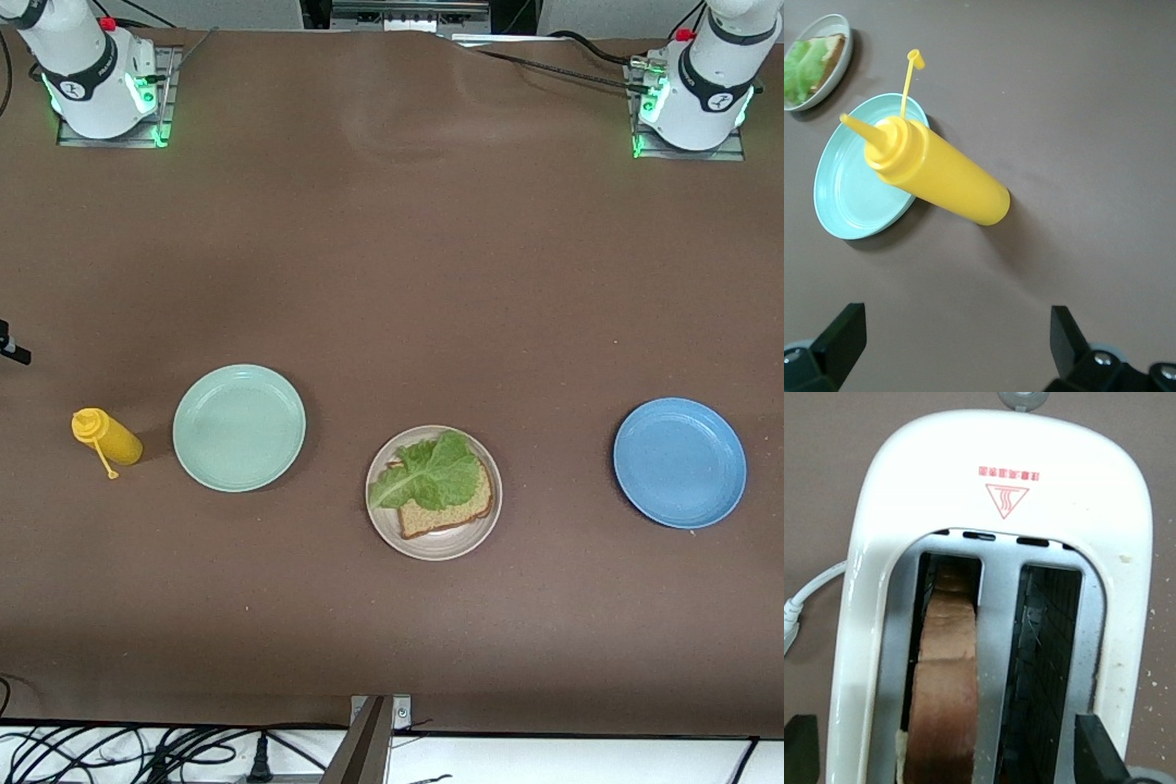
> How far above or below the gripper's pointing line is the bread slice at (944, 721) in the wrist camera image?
19 mm up
